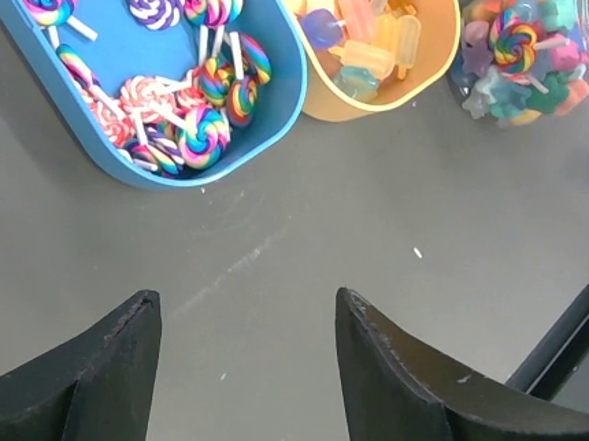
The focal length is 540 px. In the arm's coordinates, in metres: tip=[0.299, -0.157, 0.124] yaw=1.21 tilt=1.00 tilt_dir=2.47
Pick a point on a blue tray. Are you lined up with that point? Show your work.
Blue tray: at (128, 49)
Where the gripper would land if lowered straight down: (144, 287)
Error right in the picture ≈ -0.013 m
Error up in the picture ≈ 0.107 m
Picture right, in the arm's axes = (cos(yaw), sin(yaw)) = (cos(1.21), sin(1.21)) = (0.353, 0.936)
Picture up, in the arm's axes = (-sin(yaw), cos(yaw)) = (-0.936, 0.353)
Move = error right * picture right + error up * picture up = -0.013 * (0.353, 0.936) + 0.107 * (-0.936, 0.353) = (-0.105, 0.026) m
New position = tip + move = (0.299, -0.157) + (-0.105, 0.026) = (0.194, -0.131) m
Length of the move = sqrt((-0.105)^2 + 0.026^2) = 0.108 m
Lined up (within 0.02 m)? 0.108 >= 0.02, so no
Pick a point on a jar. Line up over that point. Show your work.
Jar: at (556, 43)
Where the gripper would land if lowered straight down: (144, 287)
Error right in the picture ≈ 0.204 m
Error up in the picture ≈ 0.128 m
Picture right, in the arm's axes = (cos(yaw), sin(yaw)) = (cos(1.21), sin(1.21)) = (0.353, 0.936)
Picture up, in the arm's axes = (-sin(yaw), cos(yaw)) = (-0.936, 0.353)
Move = error right * picture right + error up * picture up = 0.204 * (0.353, 0.936) + 0.128 * (-0.936, 0.353) = (-0.048, 0.236) m
New position = tip + move = (0.299, -0.157) + (-0.048, 0.236) = (0.251, 0.079) m
Length of the move = sqrt((-0.048)^2 + 0.236^2) = 0.241 m
Lined up to begin with (within 0.02 m)? 0.241 >= 0.02, so no
